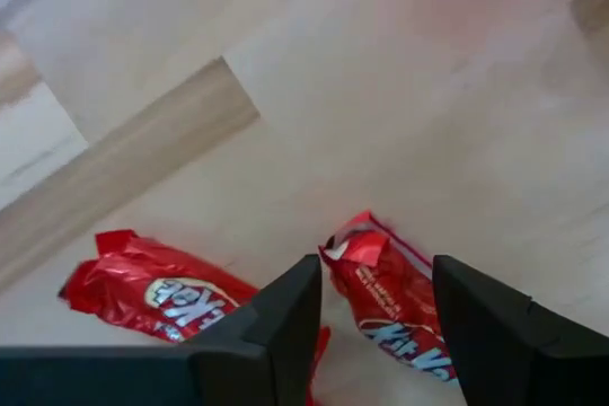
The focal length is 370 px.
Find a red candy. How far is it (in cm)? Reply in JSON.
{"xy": [380, 270], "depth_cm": 10.1}
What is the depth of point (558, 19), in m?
0.11
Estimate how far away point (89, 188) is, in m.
0.12
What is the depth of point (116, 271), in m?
0.11
